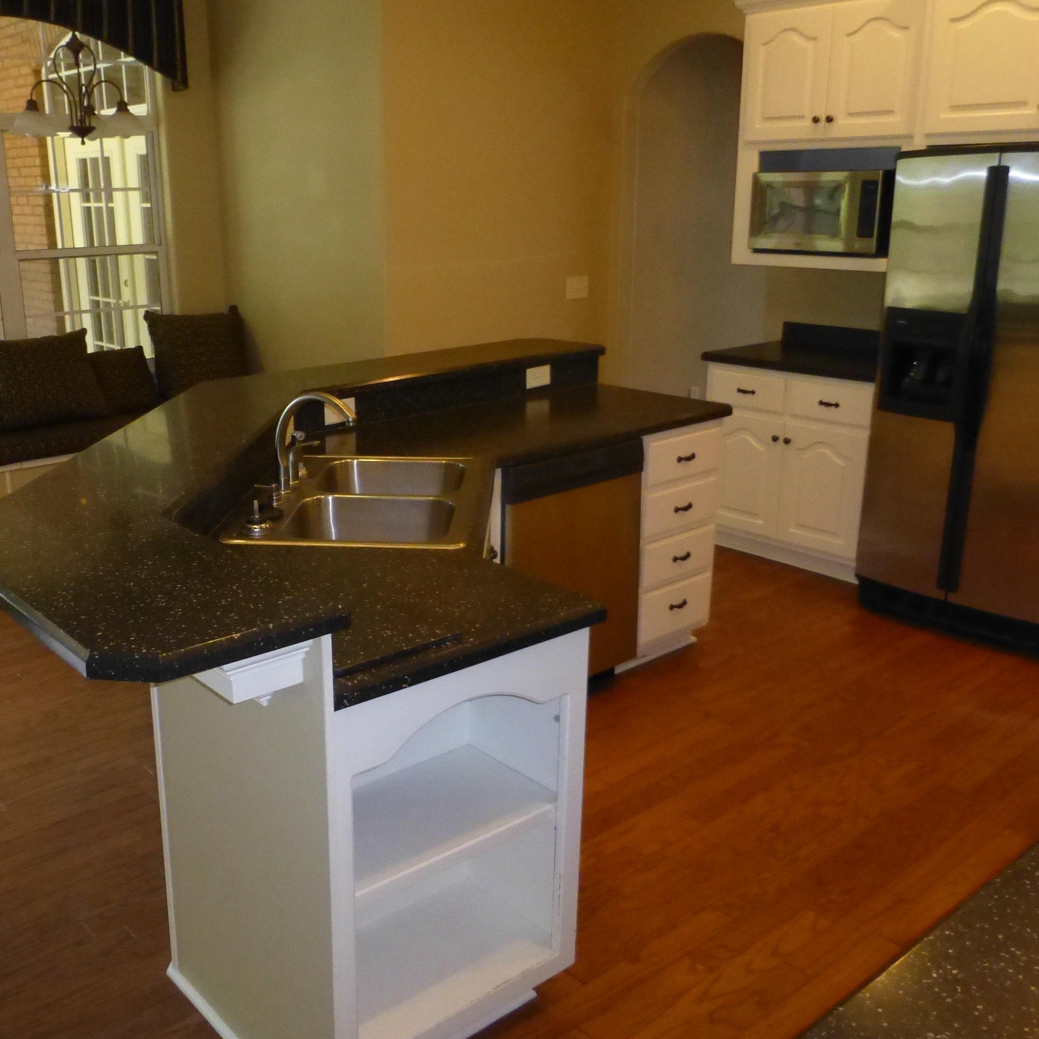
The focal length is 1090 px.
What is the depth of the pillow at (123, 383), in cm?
584.1
